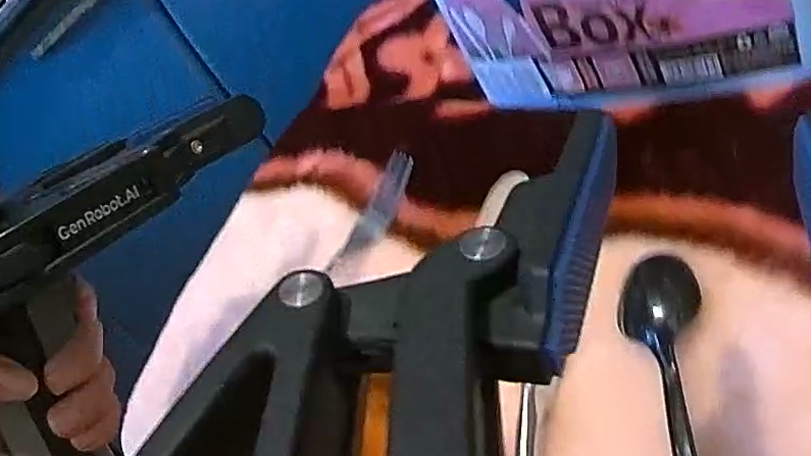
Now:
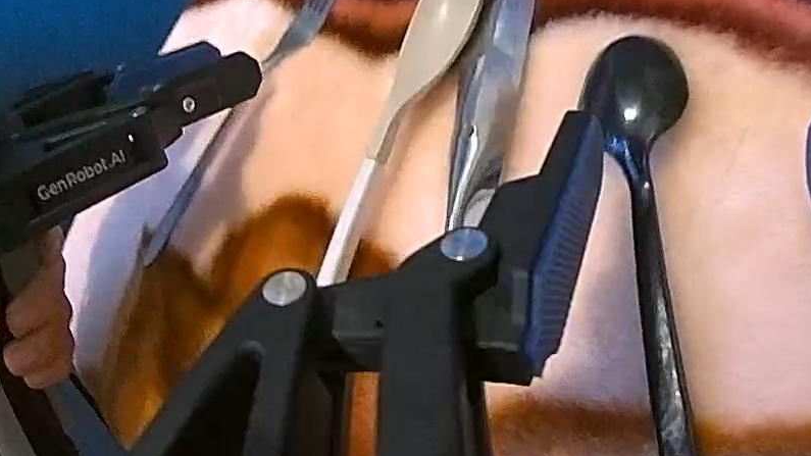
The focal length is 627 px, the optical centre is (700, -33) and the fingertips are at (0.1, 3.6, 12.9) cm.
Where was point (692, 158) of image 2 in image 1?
[706, 345]
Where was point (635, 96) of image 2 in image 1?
[660, 298]
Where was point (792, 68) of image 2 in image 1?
[778, 274]
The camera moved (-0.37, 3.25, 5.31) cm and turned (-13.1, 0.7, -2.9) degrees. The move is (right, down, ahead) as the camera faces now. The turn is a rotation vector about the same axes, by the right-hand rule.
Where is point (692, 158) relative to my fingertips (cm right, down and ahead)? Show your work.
In image 1: (706, 345)
Lens distortion: too large to triangulate
Estimated depth ≈ 14.4 cm
Right of the camera = (x - centre x) · depth / focal length = (692 - 700) · 14.4 / 627 = -0.2 cm
Down from the camera = (y - centre y) · depth / focal length = (158 - (-33)) · 14.4 / 627 = 4.4 cm
Offset = (right, down, depth) - fingertips = (-0.2, 4.4, 14.4) - (0.1, 3.6, 12.9) = (-0.3, 0.8, 1.5) cm
Is that point where the fingertips would close? maybe
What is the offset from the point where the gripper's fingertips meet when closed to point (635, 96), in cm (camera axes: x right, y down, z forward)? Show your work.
In image 1: (660, 298)
Lens distortion: too large to triangulate
Estimated depth ≈ 15.0 cm
Right of the camera = (x - centre x) · depth / focal length = (635 - 700) · 15.0 / 627 = -1.6 cm
Down from the camera = (y - centre y) · depth / focal length = (96 - (-33)) · 15.0 / 627 = 3.1 cm
Offset = (right, down, depth) - fingertips = (-1.6, 3.1, 15.0) - (0.1, 3.6, 12.9) = (-1.7, -0.5, 2.1) cm
Is that point where the fingertips would close? no
